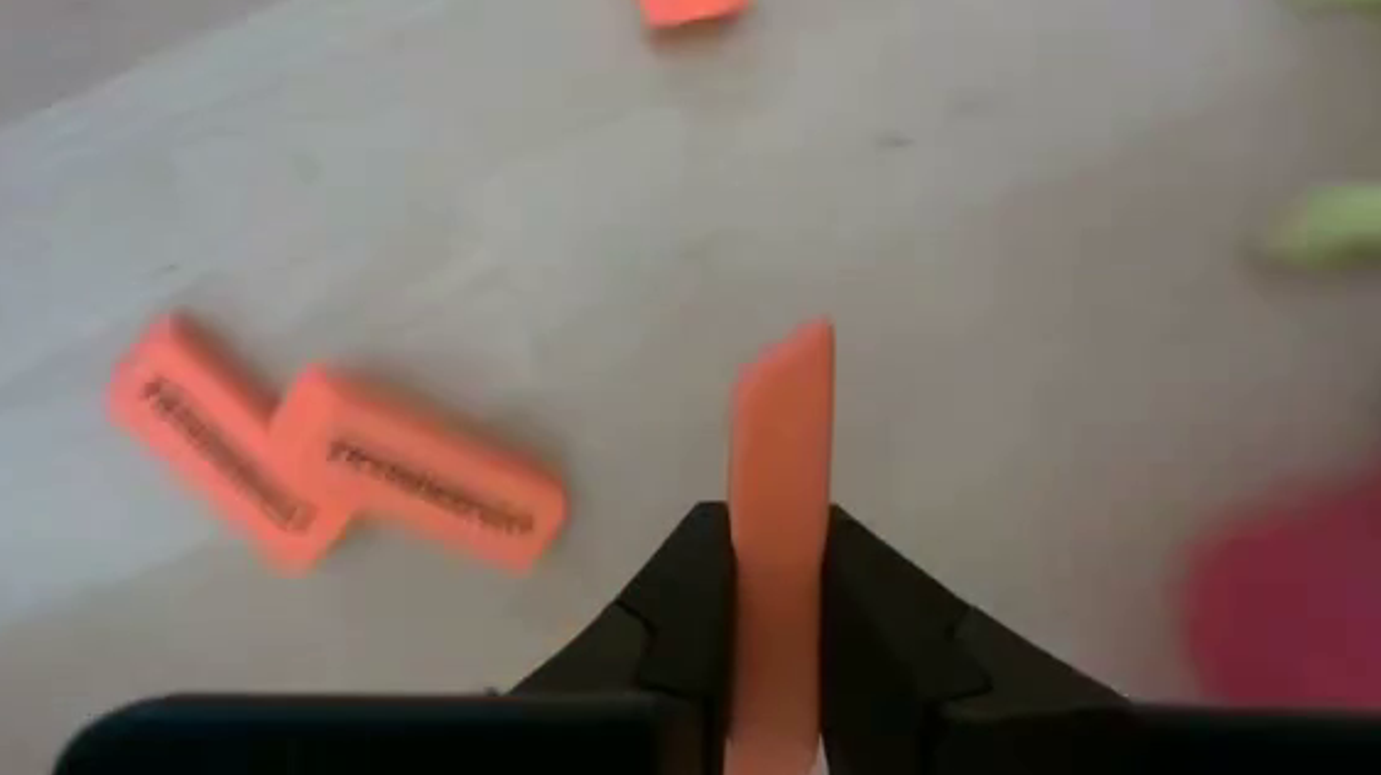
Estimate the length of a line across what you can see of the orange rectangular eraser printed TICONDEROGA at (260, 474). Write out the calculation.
Real span ~ 5.4 cm
Opposite edges: (133, 351), (332, 543)
Span in the image = sqrt((332 - 133)**2 + (543 - 351)**2) = 277 px
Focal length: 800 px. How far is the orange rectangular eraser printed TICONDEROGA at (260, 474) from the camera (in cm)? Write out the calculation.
Depth = focal length * real span / span in the image = 800 * 5.4 / 277 = 15.6 cm
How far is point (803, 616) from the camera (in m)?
0.09
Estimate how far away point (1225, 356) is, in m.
0.17
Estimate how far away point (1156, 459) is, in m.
0.17
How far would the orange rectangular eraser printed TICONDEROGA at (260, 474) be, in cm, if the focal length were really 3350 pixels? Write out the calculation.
Depth = focal length * real span / span in the image = 3350 * 5.4 / 277 = 65.3 cm
